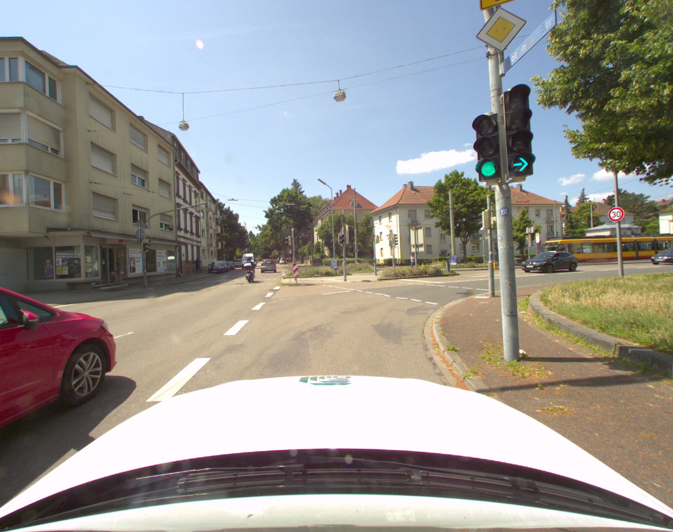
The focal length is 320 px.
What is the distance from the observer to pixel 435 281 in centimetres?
1806

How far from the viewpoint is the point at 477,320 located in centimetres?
675

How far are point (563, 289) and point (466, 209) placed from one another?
105 feet

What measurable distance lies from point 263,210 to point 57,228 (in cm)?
3688

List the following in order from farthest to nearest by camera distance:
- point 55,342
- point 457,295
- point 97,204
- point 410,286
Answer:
point 97,204, point 410,286, point 457,295, point 55,342

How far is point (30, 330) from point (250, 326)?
445cm

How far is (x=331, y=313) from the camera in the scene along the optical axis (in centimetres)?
853

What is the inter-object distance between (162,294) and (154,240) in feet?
32.6

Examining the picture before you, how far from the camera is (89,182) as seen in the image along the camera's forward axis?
17.8m

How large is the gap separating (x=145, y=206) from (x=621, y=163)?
27179 mm

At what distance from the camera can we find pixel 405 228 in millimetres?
52573

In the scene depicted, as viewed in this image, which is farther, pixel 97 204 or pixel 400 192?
pixel 400 192

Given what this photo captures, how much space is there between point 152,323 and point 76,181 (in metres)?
15.1

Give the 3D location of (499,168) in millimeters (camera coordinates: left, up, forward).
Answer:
(-2133, 1283, 4291)

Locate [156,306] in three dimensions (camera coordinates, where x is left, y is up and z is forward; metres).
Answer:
(6.05, -1.35, 10.43)

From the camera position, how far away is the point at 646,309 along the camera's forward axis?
19.4 feet

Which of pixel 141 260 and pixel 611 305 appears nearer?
pixel 611 305

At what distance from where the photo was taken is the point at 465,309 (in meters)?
8.20

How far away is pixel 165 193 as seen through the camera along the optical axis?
2812 cm

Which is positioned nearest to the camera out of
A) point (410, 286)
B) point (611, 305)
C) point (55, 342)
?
point (55, 342)

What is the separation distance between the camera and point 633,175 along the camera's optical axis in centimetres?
825

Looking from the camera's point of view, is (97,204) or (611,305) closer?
(611,305)

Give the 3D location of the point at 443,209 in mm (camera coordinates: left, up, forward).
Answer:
(-13253, 7032, 40359)
